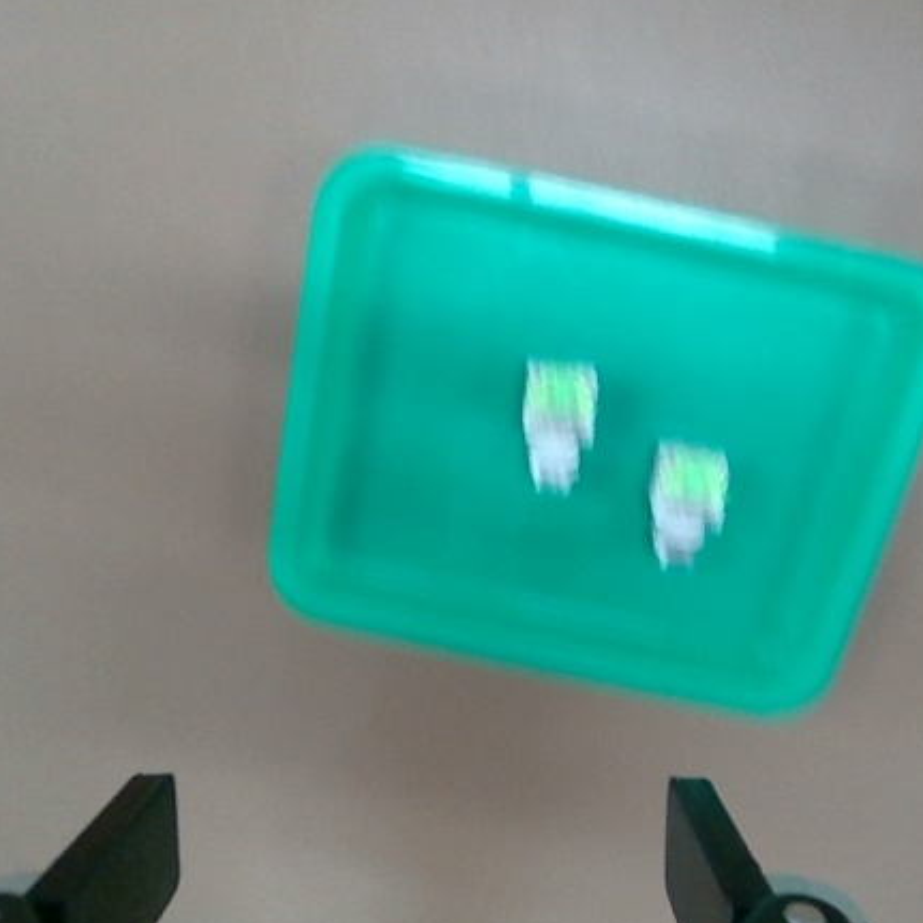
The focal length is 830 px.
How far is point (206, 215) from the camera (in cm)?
44.6
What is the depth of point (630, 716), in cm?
52.7
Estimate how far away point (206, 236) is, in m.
0.449
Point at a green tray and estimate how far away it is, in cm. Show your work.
Location: (797, 354)
Edges: (293, 368), (898, 502)
Span in pixels = sqrt((898 - 293)^2 + (502 - 368)^2) = 620 px
Real span: about 33.2 cm
Depth = focal length * real span / span in pixels = 830 * 33.2 / 620 = 44.4 cm
